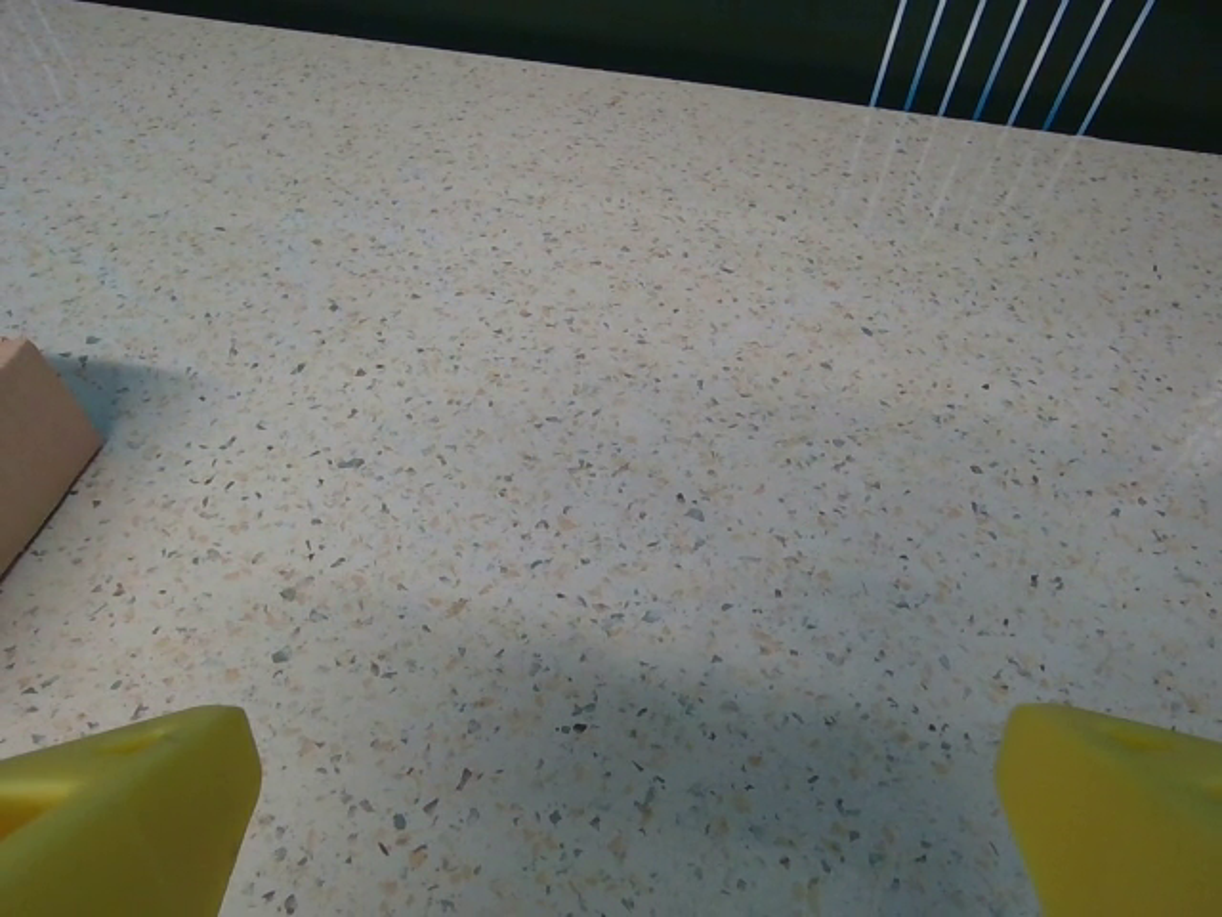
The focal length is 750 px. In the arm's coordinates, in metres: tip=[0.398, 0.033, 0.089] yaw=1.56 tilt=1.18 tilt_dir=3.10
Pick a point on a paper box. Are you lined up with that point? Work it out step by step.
Paper box: pixel (35, 453)
Spot straight below the gripper: (599, 889)
Offset right in the picture ≈ -0.149 m
Offset up in the picture ≈ 0.095 m
Picture right, in the arm's axes = (cos(yaw), sin(yaw)) = (cos(1.56), sin(1.56)) = (0.011, 1.000)
Picture up, in the arm's axes = (-sin(yaw), cos(yaw)) = (-1.000, 0.011)
Move = offset right * picture right + offset up * picture up = -0.149 * (0.011, 1.000) + 0.095 * (-1.000, 0.011) = (-0.097, -0.148) m
Goal = tip + move = (0.398, 0.033) + (-0.097, -0.148) = (0.301, -0.115) m
Length of the move = sqrt((-0.097)^2 + (-0.148)^2) = 0.177 m
Lined up (within 0.02 m)? 0.177 >= 0.02, so no
